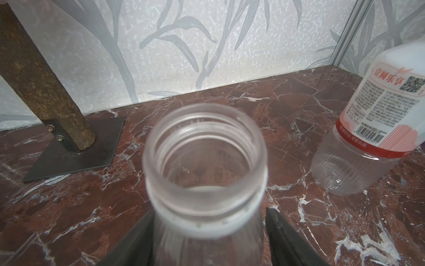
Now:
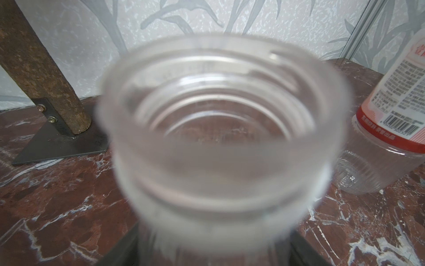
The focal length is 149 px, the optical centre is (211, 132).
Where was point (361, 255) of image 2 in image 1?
[346, 251]
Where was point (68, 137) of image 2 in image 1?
[74, 153]
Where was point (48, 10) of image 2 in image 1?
[54, 36]
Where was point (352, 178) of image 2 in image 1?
[338, 181]
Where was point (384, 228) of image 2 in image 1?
[368, 226]
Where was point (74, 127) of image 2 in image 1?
[79, 144]
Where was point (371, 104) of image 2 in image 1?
[346, 116]
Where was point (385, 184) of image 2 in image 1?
[367, 186]
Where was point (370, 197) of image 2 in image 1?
[355, 198]
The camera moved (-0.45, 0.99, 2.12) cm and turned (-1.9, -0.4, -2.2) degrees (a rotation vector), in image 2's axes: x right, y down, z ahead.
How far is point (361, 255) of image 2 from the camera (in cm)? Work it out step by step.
Match in image 1: (346, 251)
Lens distortion: small, but non-square pixels can throw off triangulation
Depth by eye ≈ 16.9 cm
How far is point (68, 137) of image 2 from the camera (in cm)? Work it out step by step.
Match in image 1: (74, 153)
Lens distortion: small
Corrected for the turn = (74, 153) rotated by (1.9, 0.4, 2.2) degrees = (76, 143)
Shift in x = 76 - 68 = 8 px, too small to triangulate
Depth by eye ≈ 27.8 cm
